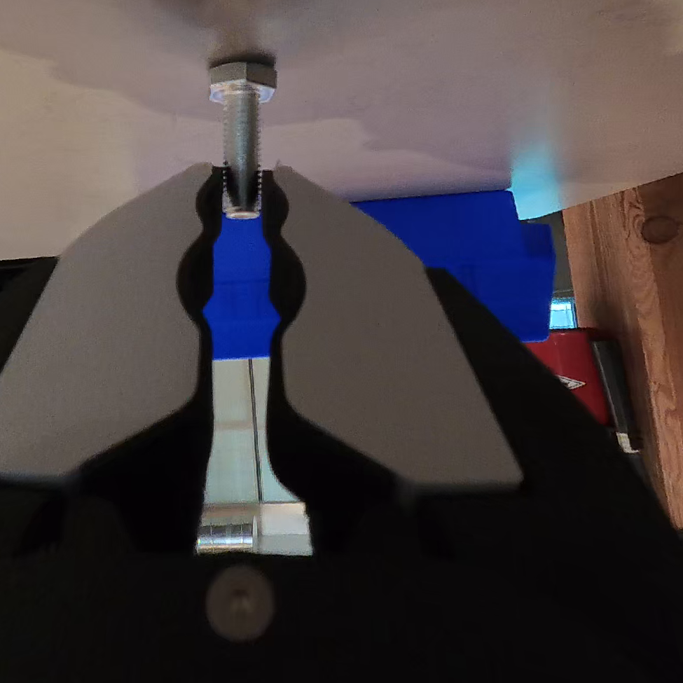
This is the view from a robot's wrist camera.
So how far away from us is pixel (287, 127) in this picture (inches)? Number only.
7.4
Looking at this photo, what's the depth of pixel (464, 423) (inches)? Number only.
3.1
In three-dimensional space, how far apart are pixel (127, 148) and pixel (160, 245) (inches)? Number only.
4.9
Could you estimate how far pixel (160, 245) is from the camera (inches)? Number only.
3.7
